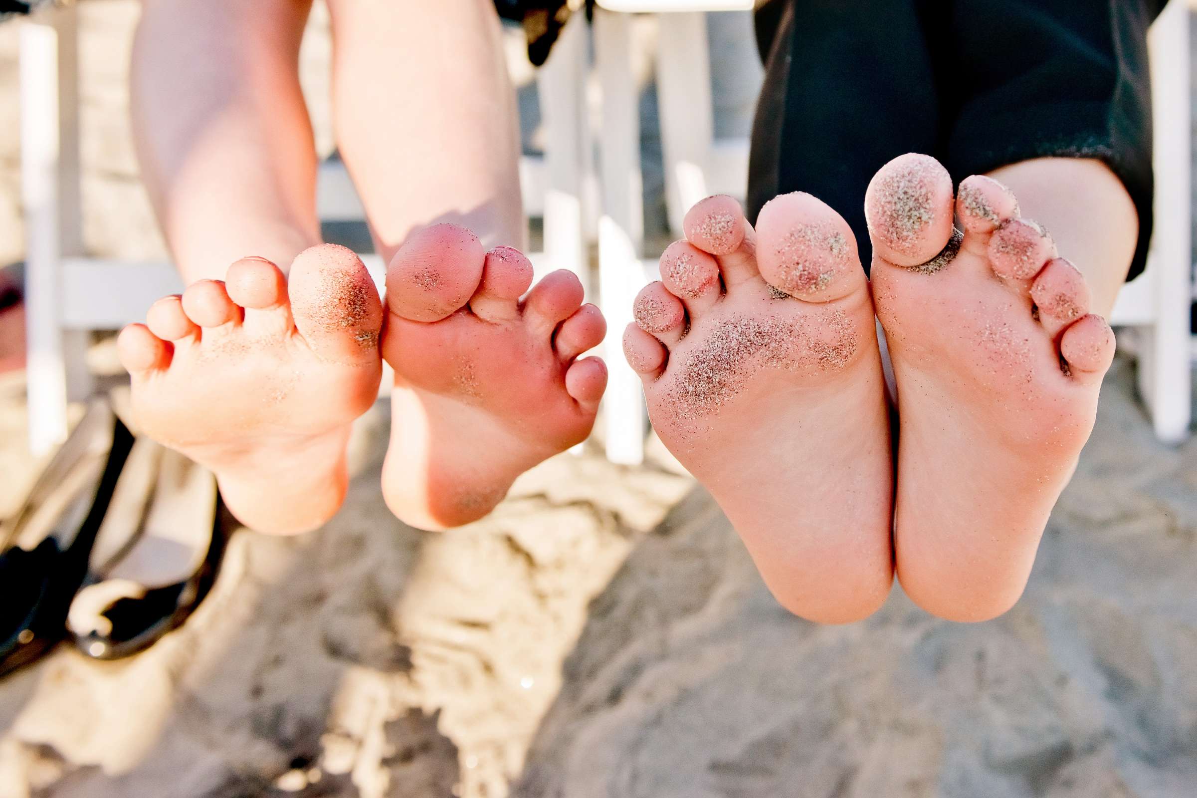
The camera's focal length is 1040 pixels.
Any idea how wide the black sandal at [148, 554] is, in inches? Tell me briefly.
From the image, the width of the black sandal at [148, 554] is estimated at 2.8 inches.

Give me the range from the camera to the black sandal at [148, 554]. I need it in inches. Tell me briefly.
The distance between the lens and the black sandal at [148, 554] is 24.4 inches.

